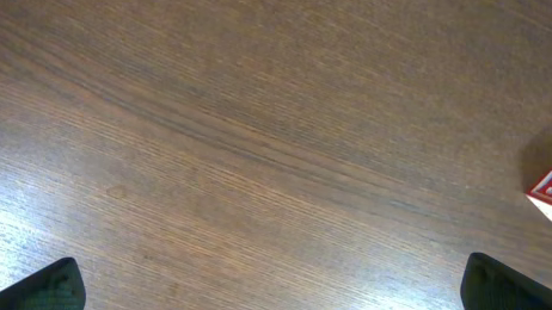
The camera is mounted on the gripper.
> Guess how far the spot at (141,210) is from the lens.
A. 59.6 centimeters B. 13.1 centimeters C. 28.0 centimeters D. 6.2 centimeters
C.
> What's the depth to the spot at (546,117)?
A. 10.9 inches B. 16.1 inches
A.
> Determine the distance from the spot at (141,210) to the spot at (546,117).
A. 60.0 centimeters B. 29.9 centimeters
B.
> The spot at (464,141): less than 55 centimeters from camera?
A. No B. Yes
B.
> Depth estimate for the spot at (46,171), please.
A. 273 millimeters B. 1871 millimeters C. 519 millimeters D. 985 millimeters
A.
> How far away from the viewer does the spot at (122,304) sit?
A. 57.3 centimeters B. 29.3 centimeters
B.
